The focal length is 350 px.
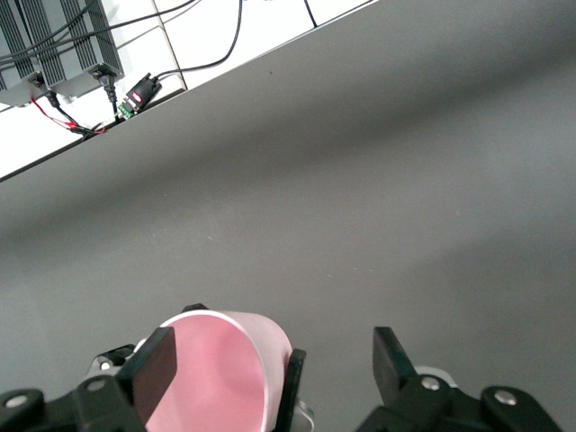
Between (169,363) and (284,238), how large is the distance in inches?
16.44

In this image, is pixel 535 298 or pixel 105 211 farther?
pixel 105 211

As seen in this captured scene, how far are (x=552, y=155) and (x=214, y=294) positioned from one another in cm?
55.1

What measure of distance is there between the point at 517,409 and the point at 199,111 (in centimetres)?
58.1

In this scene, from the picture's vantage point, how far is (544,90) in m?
0.482

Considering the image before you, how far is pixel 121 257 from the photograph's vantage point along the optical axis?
62.0cm

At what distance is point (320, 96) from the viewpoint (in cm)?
54.2

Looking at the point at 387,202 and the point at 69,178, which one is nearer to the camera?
the point at 387,202

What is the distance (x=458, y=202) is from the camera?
1.671 feet

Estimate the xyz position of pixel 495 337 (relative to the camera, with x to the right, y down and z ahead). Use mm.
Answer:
(301, 176, 507)

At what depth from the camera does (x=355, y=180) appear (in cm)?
53.6

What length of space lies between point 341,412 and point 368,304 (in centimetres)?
18.2

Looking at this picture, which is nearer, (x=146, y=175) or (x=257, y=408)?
(x=257, y=408)

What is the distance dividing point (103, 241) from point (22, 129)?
276 mm

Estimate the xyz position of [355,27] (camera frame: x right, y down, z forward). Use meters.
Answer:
(0.099, -0.291, 0.529)

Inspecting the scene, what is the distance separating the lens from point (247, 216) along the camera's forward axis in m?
0.571

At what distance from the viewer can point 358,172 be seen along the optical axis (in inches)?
21.06

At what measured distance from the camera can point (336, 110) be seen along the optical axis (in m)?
0.539

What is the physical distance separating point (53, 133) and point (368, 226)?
59.7cm

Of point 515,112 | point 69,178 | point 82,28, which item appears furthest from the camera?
point 69,178

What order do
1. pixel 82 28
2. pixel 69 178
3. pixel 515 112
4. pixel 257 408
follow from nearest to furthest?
1. pixel 257 408
2. pixel 515 112
3. pixel 82 28
4. pixel 69 178

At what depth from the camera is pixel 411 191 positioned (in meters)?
0.521

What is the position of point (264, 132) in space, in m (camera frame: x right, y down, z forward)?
(-0.042, -0.136, 0.562)
